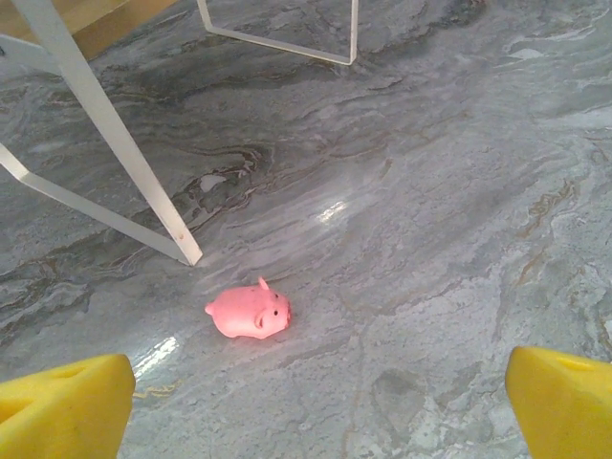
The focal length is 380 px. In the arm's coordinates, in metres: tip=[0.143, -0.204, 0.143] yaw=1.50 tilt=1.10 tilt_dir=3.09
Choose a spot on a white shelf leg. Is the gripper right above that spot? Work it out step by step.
White shelf leg: at (116, 143)
Spot straight below the gripper: (327, 448)
Gap right in the picture ≈ -0.096 m
Gap up in the picture ≈ 0.112 m
Picture right, in the arm's axes = (cos(yaw), sin(yaw)) = (cos(1.50), sin(1.50)) = (0.071, 0.997)
Picture up, in the arm's axes = (-sin(yaw), cos(yaw)) = (-0.997, 0.071)
Move = gap right · picture right + gap up · picture up = -0.096 · (0.071, 0.997) + 0.112 · (-0.997, 0.071) = (-0.118, -0.088) m
New position = tip + move = (0.143, -0.204) + (-0.118, -0.088) = (0.025, -0.292) m
Length of the move = √((-0.118)² + (-0.088)²) = 0.147 m
Lined up (within 0.02 m)? 0.147 ≥ 0.02, so no
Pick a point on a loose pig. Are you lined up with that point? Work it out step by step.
Loose pig: at (249, 313)
Spot straight below the gripper: (327, 448)
Gap right in the picture ≈ -0.044 m
Gap up in the picture ≈ 0.067 m
Picture right, in the arm's axes = (cos(yaw), sin(yaw)) = (cos(1.50), sin(1.50)) = (0.071, 0.997)
Picture up, in the arm's axes = (-sin(yaw), cos(yaw)) = (-0.997, 0.071)
Move = gap right · picture right + gap up · picture up = -0.044 · (0.071, 0.997) + 0.067 · (-0.997, 0.071) = (-0.070, -0.039) m
New position = tip + move = (0.143, -0.204) + (-0.070, -0.039) = (0.073, -0.243) m
Length of the move = √((-0.070)² + (-0.039)²) = 0.080 m
Lined up (within 0.02 m)? 0.080 ≥ 0.02, so no
